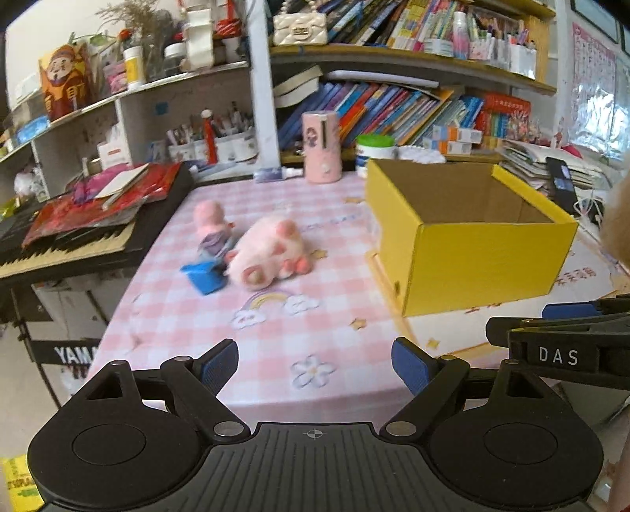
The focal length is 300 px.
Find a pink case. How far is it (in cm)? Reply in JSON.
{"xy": [320, 127], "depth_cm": 57.8}
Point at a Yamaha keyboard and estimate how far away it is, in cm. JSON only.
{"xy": [75, 253], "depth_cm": 46.2}
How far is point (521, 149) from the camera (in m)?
0.62
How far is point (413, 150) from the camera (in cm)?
68.5
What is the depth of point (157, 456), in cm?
4.6
